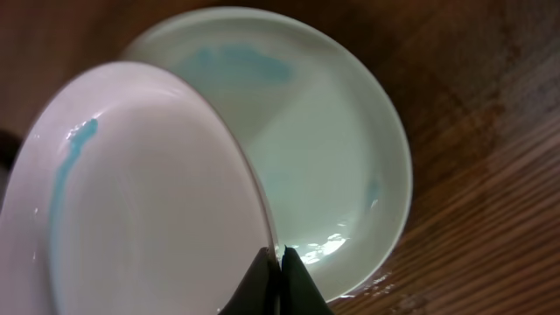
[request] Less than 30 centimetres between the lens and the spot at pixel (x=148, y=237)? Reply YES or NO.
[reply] YES
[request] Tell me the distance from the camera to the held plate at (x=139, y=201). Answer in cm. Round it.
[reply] 12 centimetres
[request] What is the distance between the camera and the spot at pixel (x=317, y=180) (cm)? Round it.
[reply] 17 centimetres
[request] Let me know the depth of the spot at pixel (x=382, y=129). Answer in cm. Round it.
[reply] 15 centimetres
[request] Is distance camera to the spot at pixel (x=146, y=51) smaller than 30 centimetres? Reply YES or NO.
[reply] YES
